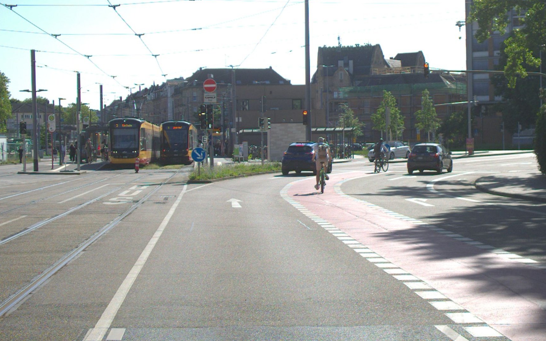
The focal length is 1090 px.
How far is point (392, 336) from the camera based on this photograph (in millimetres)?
8911

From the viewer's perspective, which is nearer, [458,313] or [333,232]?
[458,313]

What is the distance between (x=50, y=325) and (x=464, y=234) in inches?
425

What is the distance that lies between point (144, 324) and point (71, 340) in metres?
0.85

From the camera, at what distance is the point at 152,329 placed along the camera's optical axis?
924 centimetres

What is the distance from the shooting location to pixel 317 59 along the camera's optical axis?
6148 cm

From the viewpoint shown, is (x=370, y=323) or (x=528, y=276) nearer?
(x=370, y=323)

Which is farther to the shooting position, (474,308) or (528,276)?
(528,276)

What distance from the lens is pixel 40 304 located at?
1077 cm

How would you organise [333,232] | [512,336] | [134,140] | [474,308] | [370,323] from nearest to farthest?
[512,336], [370,323], [474,308], [333,232], [134,140]

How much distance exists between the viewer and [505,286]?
11.8 metres

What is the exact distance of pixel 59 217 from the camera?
24399 millimetres

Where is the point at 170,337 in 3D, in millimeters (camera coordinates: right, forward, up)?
(-833, 8842, -1342)

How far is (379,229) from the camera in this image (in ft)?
66.4

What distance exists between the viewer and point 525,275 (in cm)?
1283

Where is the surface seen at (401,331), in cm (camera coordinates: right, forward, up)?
(107, 908, -133)

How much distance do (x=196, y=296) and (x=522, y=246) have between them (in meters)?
7.30

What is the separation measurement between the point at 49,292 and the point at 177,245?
5.59 m

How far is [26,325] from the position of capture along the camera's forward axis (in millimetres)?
9468

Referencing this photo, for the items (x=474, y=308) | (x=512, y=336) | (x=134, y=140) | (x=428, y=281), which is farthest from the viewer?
(x=134, y=140)

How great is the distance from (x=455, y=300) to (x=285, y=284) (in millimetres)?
2122

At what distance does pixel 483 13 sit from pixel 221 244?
42.6m

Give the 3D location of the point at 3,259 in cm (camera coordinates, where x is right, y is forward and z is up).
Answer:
(-378, 1535, -124)
